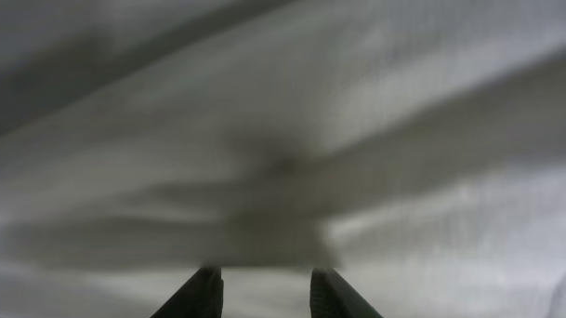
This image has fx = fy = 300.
* **the cloth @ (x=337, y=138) left/right of gripper:** Right
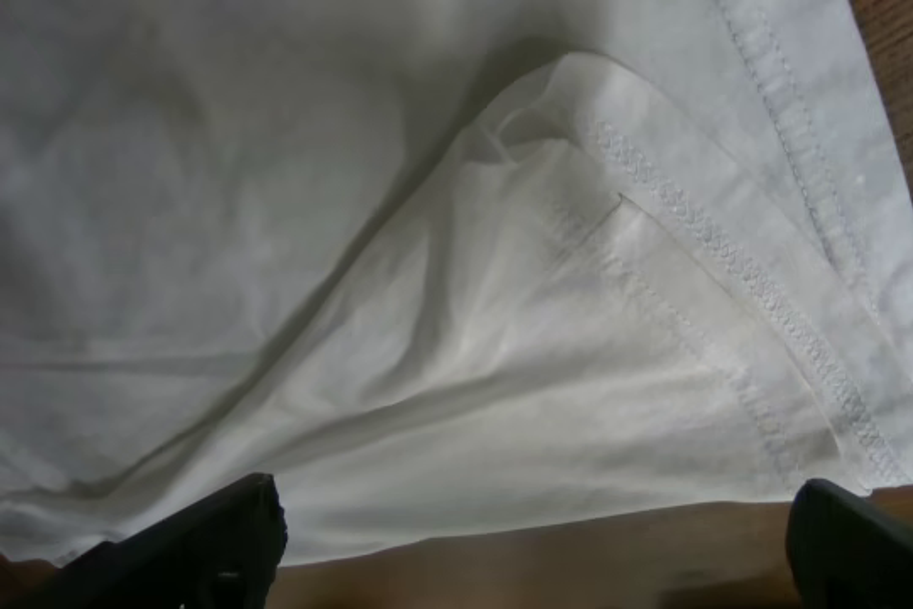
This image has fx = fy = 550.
* **the cloth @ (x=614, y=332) left/right of gripper:** Right
